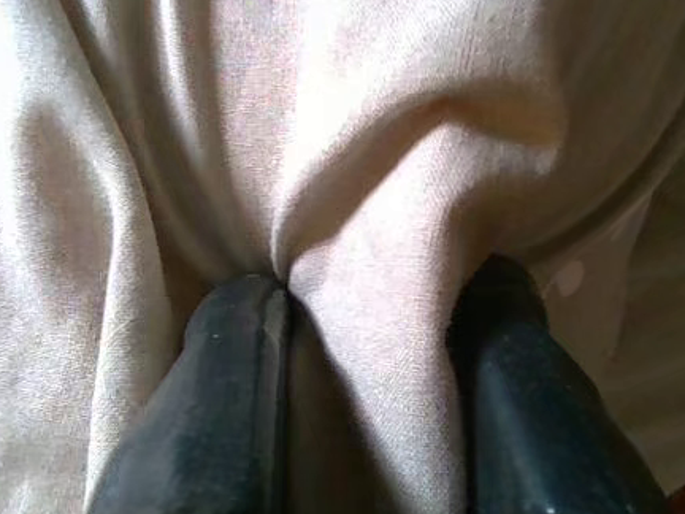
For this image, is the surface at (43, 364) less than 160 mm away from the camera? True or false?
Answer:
true
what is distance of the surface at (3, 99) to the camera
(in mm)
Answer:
82 mm
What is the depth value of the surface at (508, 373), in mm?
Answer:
65 mm
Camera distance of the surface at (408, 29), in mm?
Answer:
69 mm
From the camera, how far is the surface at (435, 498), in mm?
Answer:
63 mm
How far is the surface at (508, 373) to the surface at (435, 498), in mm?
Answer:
15 mm
